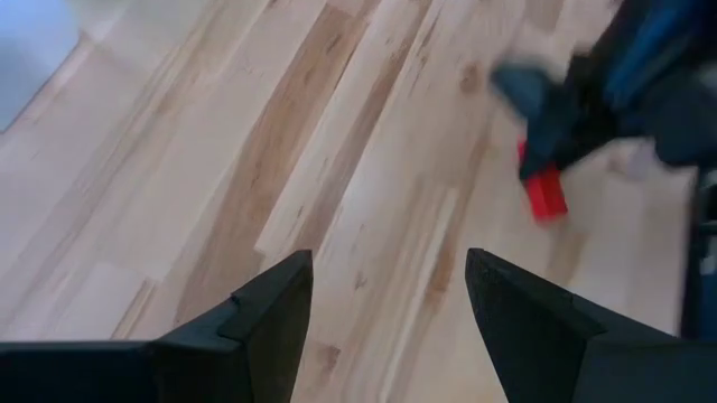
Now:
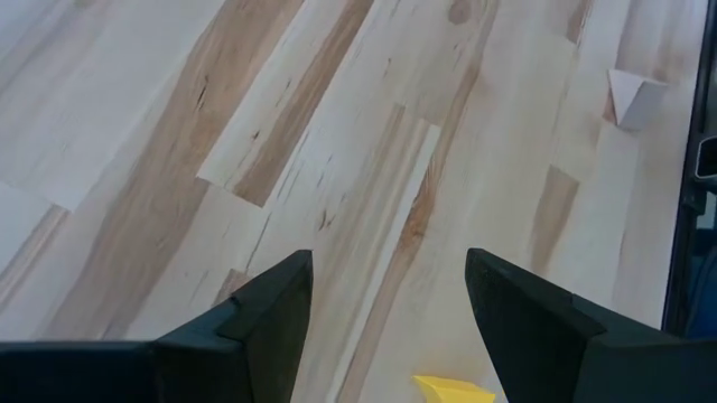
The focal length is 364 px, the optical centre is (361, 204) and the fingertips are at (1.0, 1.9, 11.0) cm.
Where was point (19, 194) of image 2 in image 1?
[120, 272]
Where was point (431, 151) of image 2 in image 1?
[450, 213]
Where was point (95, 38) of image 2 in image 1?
[171, 139]
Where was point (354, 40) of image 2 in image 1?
[379, 120]
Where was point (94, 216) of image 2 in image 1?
[176, 288]
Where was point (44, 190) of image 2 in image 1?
[137, 268]
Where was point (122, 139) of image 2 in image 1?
[194, 222]
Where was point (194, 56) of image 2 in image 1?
[247, 147]
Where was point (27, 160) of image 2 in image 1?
[125, 244]
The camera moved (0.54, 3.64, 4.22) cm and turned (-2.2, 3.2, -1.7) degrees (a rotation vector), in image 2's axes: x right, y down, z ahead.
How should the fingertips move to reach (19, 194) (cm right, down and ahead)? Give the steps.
In image 1: (120, 272)
Lens distortion: small
Without the rotation = (120, 272) rotated by (2.2, -3.2, 1.7) degrees = (89, 252)
Disparity in x = 89 − 19 = 70 px
Pixels from centre = 89 − 361 = -272 px
Depth = (focal length × move right − pixels from centre × move ahead) / disparity = (364 × 0.54 − (-272) × 4.22) / 70 = (196.56 − (-1147.84)) / 70 = 1344.4 / 70 = 19.2 cm
Right of the camera ≈ -18.3 cm
Down from the camera ≈ -0.6 cm
From the fingertips = (right, down, depth) − fingertips = (-18.3, -0.6, 19.2) − (1.0, 1.9, 11.0) = (-19.3, -2.5, 8.2) cm
Between the fingers? no
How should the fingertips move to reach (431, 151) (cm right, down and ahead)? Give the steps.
In image 1: (450, 213)
Lens distortion: small
Without the rotation = (450, 213) rotated by (2.2, -3.2, 1.7) degrees = (429, 201)
Disparity in y = 201 − 151 = 50 px
Pixels from centre = 201 − 204 = -3 px
Depth = (focal length × move down − pixels from centre × move ahead) / disparity = (364 × 3.64 − (-3) × 4.22) / 50 = (1324.96 − (-12.66)) / 50 = 1337.62 / 50 = 26.8 cm
Right of the camera = (x − centre x) × depth / focal length = (431 − 361) × 26.8 / 364 = 5.2 cm
Down from the camera = (y − centre y) × depth / focal length = (151 − 204) × 26.8 / 364 = -3.9 cm
From the fingertips = (right, down, depth) − fingertips = (5.2, -3.9, 26.8) − (1.0, 1.9, 11.0) = (4.2, -5.8, 15.8) cm
Between the fingers? no
